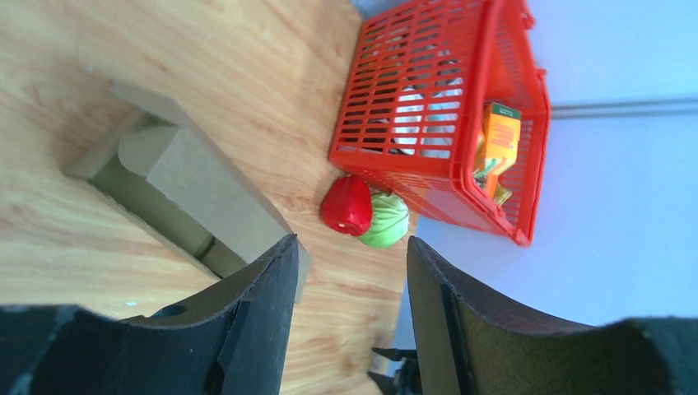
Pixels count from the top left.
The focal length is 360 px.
Query: How far away along the pointing direction is the green ball from the gripper fingertips?
Result: 25.0cm forward.
Query: Say whether the cardboard box at 155,164 is less than 7cm from the pincer tips.
Result: nope
